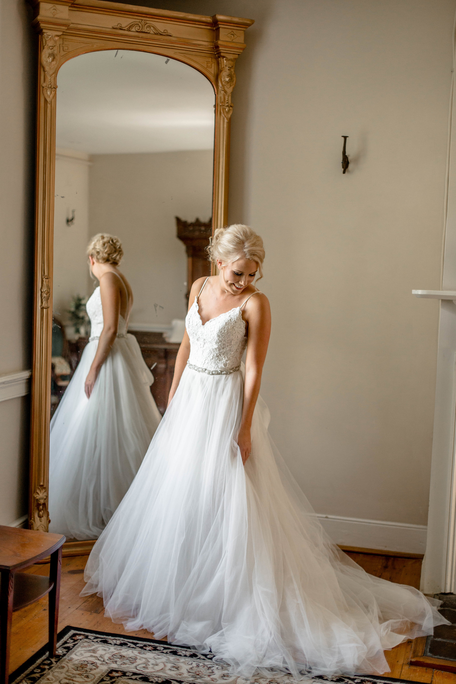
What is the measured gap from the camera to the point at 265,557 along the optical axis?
88.3 inches

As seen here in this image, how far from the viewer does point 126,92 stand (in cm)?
296

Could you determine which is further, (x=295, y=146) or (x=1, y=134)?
(x=295, y=146)

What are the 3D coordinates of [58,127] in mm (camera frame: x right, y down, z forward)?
(-838, -1061, 2844)

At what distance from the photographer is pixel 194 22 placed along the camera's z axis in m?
2.95

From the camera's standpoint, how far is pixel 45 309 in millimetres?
2859

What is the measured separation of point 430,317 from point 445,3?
5.36ft

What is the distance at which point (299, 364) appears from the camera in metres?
3.28

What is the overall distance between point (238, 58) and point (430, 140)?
114 cm

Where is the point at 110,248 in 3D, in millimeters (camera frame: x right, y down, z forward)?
(-612, -483, 2982)

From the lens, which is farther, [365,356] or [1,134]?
[365,356]

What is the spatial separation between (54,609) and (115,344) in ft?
4.44

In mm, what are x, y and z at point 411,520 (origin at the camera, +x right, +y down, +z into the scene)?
(1033, 1003, 3229)

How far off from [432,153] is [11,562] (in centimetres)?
276

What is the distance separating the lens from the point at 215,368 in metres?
2.49

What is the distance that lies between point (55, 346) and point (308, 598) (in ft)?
5.54

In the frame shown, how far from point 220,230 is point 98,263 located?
31.7 inches

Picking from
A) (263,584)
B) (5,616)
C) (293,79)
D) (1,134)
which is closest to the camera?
(5,616)

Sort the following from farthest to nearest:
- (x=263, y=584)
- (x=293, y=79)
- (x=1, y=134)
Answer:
(x=293, y=79) > (x=1, y=134) > (x=263, y=584)

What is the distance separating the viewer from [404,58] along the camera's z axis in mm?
3051

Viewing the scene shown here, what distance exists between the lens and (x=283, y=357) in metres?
3.28

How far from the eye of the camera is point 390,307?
3176 millimetres

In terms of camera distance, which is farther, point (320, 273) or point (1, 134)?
point (320, 273)
